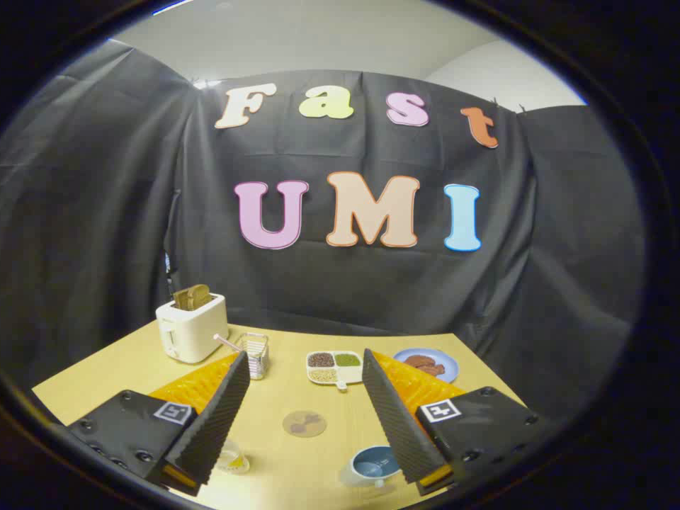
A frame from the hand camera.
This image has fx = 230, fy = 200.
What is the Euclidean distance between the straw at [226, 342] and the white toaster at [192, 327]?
about 104 millimetres
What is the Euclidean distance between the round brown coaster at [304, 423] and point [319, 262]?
about 630 millimetres
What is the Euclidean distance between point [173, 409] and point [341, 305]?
about 840 millimetres
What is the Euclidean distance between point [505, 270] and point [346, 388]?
about 913 millimetres
